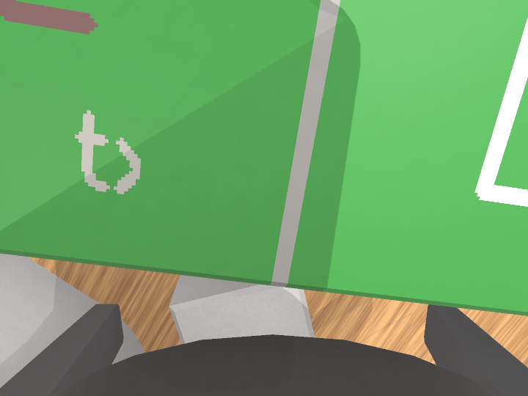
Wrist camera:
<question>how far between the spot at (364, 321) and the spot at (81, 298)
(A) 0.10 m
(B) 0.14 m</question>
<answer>A</answer>
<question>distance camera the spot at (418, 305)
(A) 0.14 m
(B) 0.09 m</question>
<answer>A</answer>
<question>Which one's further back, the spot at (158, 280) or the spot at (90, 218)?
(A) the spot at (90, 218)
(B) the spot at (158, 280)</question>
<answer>B</answer>
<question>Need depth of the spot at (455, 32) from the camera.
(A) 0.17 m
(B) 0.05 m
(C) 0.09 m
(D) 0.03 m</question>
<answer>D</answer>
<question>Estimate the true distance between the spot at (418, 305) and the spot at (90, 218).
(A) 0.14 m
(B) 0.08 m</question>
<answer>A</answer>
